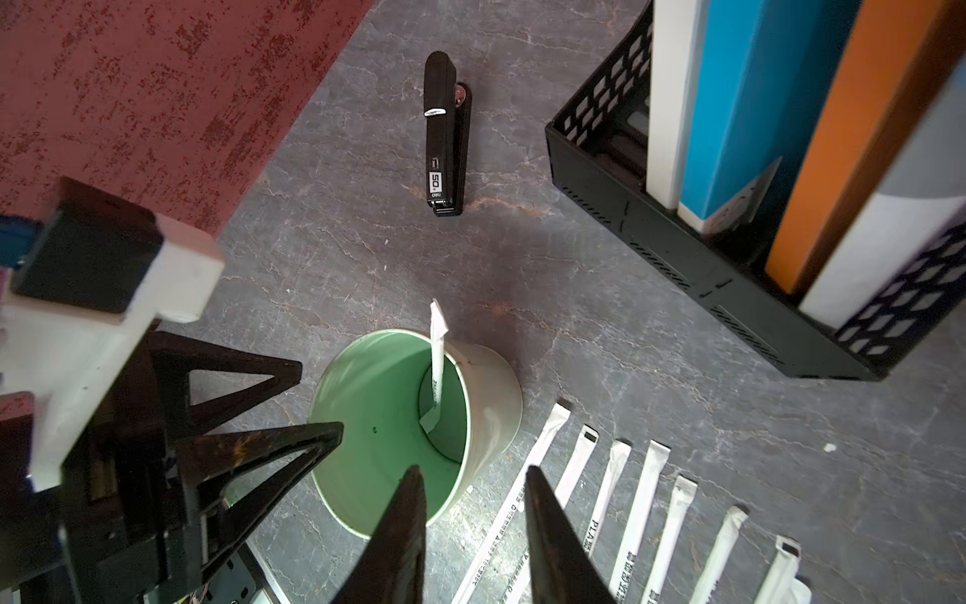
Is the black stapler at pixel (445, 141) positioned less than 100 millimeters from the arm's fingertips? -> no
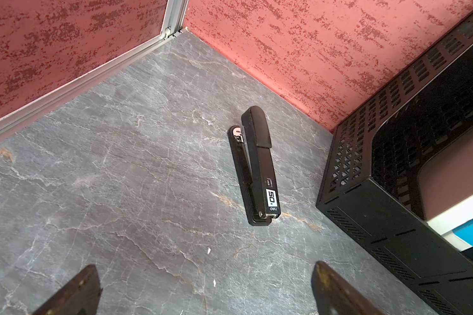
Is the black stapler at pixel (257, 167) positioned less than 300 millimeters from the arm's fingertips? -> yes
